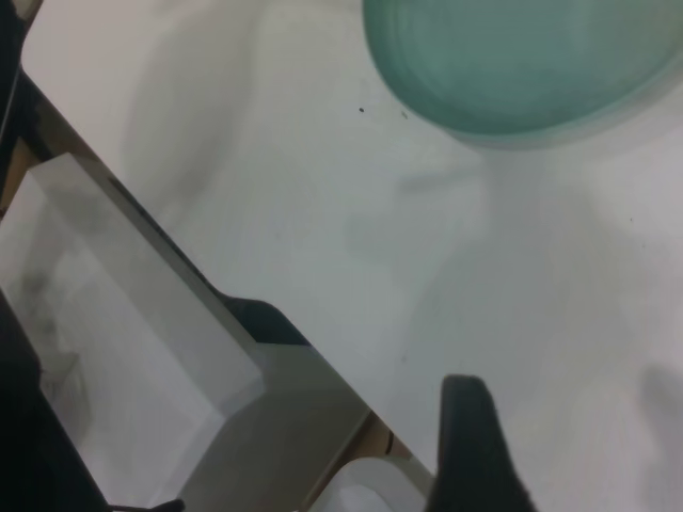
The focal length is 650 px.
[request] In terms of distance to the camera, which is greater: the spot at column 295, row 96 or the spot at column 46, row 268?
[reply] The spot at column 46, row 268.
[request] So how far away from us is the spot at column 179, row 325 in this picture?
[reply] 1081mm.
[request] Is the distance from the camera to the spot at column 574, row 57 greater than the distance to the spot at column 91, row 411? Return a boolean.
[reply] False
[request] closest to cam between the spot at column 491, row 428 and the spot at column 35, row 288?
[reply] The spot at column 491, row 428.
